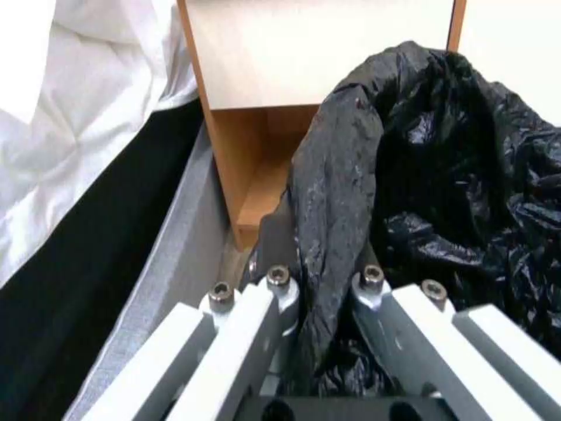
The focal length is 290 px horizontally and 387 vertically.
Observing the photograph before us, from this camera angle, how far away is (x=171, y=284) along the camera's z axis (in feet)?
1.420

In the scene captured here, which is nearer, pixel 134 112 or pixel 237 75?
pixel 134 112

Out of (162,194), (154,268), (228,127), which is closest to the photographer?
(154,268)

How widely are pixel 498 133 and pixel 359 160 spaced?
0.104m

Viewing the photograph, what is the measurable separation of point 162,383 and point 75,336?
0.349 meters

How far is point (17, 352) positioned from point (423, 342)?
0.364 meters

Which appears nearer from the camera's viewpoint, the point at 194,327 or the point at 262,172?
the point at 194,327

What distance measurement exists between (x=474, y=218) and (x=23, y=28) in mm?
284

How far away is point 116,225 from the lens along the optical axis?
15.37 inches

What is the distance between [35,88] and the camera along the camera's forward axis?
0.610 ft

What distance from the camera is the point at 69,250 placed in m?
0.323

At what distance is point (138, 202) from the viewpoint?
432mm

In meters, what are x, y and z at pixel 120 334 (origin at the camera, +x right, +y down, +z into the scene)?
(-0.210, 0.122, 0.370)

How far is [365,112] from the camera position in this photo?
0.415 feet

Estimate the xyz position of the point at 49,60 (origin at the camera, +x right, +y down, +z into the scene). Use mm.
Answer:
(-210, -102, 255)

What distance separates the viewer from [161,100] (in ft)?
1.609

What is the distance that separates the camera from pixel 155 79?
1.107 feet

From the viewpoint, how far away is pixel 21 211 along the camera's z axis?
0.785 ft

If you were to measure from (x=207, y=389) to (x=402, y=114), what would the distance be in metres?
0.140

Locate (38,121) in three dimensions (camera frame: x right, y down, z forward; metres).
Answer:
(-0.211, -0.058, 0.244)

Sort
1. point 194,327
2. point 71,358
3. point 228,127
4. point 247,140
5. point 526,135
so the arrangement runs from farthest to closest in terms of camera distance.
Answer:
point 247,140 > point 228,127 > point 71,358 > point 526,135 > point 194,327

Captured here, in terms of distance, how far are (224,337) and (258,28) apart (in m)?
0.396

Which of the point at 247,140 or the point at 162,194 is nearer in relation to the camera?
the point at 162,194
